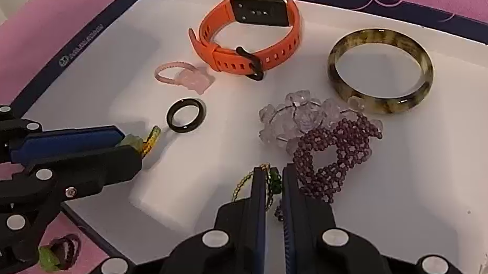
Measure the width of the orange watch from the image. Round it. 7 cm
